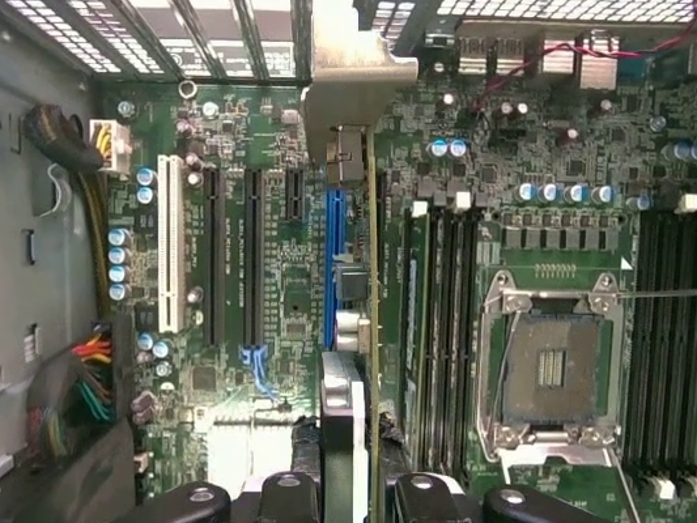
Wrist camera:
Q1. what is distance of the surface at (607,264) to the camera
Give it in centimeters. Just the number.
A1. 27.7

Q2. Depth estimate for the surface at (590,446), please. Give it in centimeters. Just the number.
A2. 27.6

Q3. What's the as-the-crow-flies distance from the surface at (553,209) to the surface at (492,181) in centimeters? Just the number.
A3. 3.6

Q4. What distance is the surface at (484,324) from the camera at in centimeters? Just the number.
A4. 27.2

